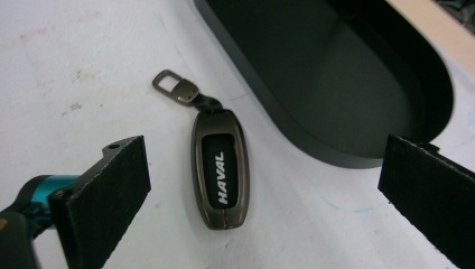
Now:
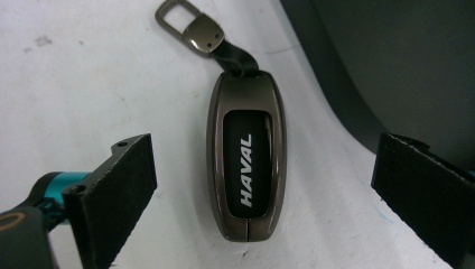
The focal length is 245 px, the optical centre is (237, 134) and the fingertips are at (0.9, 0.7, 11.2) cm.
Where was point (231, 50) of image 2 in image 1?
[204, 99]
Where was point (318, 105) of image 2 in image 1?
[270, 130]
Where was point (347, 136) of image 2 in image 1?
[295, 148]
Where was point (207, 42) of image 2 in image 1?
[188, 95]
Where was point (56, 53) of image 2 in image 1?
[84, 113]
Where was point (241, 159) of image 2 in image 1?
[216, 170]
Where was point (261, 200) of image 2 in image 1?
[233, 196]
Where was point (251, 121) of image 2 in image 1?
[222, 142]
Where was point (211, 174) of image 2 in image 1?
[195, 182]
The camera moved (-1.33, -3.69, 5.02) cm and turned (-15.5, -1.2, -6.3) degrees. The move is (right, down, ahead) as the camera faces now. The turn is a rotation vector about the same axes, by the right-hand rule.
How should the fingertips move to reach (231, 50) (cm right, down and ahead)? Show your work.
Match in image 1: (204, 99)
Lens distortion: small
Without the rotation = (204, 99) rotated by (15.5, 1.2, 6.3) degrees = (215, 24)
Parallax in y = 24 - 50 = -26 px
Pixels from centre = 24 - 134 = -110 px
Depth = (focal length × move down - pixels from centre × move ahead) / parallax = (245 × (-3.69) - (-110) × 5.02) / (-26) = (-904.05 - (-552.2)) / (-26) = -351.85 / (-26) = 13.5 cm
Right of the camera = (x - centre x) × depth / focal length = (231 - 237) × 13.5 / 245 = -0.3 cm
Down from the camera = (y - centre y) × depth / focal length = (50 - 134) × 13.5 / 245 = -4.6 cm
From the fingertips = (right, down, depth) - fingertips = (-0.3, -4.6, 13.5) - (0.9, 0.7, 11.2) = (-1.2, -5.3, 2.3) cm
Is that point where the fingertips would close? no
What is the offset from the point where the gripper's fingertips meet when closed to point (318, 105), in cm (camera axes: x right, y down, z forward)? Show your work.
Match in image 1: (270, 130)
Lens distortion: small
Without the rotation = (270, 130) rotated by (15.5, 1.2, 6.3) degrees = (281, 66)
Parallax in y = 66 - 105 = -39 px
Pixels from centre = 66 - 134 = -68 px
Depth = (focal length × move down - pixels from centre × move ahead) / parallax = (245 × (-3.69) - (-68) × 5.02) / (-39) = (-904.05 - (-341.36)) / (-39) = -562.69 / (-39) = 14.4 cm
Right of the camera = (x - centre x) × depth / focal length = (318 - 237) × 14.4 / 245 = 4.8 cm
Down from the camera = (y - centre y) × depth / focal length = (105 - 134) × 14.4 / 245 = -1.7 cm
From the fingertips = (right, down, depth) - fingertips = (4.8, -1.7, 14.4) - (0.9, 0.7, 11.2) = (3.9, -2.4, 3.2) cm
Is that point where the fingertips would close? no
